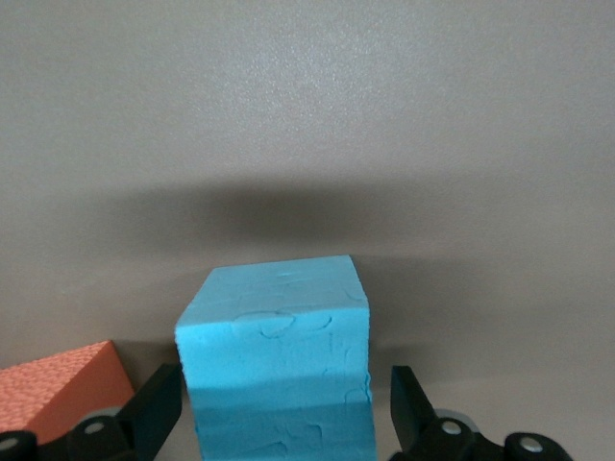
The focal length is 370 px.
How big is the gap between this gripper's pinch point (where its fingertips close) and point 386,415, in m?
0.062

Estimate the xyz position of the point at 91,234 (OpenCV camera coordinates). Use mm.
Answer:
(-96, 0, 163)

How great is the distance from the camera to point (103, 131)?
153 millimetres

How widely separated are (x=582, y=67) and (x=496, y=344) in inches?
4.98

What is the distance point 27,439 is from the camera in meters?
0.098

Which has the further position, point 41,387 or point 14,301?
point 14,301

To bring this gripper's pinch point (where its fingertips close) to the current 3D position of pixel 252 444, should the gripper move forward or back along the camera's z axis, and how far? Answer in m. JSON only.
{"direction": "back", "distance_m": 0.047}

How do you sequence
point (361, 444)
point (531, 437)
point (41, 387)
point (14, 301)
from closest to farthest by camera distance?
1. point (531, 437)
2. point (361, 444)
3. point (41, 387)
4. point (14, 301)

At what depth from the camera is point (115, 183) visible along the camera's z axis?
0.158 meters

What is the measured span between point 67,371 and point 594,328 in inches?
9.44

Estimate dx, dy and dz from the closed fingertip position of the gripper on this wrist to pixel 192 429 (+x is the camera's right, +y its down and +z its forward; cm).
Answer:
(-4.9, 3.7, 2.3)

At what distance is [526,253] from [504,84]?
0.075 meters

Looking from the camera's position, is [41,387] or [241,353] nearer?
[241,353]

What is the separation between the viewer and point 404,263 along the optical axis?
16.9 centimetres

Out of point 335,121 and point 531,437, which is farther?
point 335,121

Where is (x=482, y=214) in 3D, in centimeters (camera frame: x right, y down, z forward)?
(7.6, -0.9, 16.4)

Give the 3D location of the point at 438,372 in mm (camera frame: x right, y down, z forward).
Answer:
(63, 68, 182)

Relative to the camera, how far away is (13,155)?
0.154m

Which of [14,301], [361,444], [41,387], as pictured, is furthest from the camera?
[14,301]

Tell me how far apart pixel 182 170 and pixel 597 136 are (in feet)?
0.582

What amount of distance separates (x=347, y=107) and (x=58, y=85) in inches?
4.61

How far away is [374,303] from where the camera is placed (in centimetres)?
17.3

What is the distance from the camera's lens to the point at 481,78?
0.151 meters

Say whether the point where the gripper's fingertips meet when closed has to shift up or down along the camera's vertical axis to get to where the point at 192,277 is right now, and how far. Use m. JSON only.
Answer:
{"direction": "up", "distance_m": 0.043}

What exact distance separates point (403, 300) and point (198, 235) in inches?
3.84

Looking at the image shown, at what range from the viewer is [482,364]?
18.2 cm

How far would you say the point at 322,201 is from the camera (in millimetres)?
162
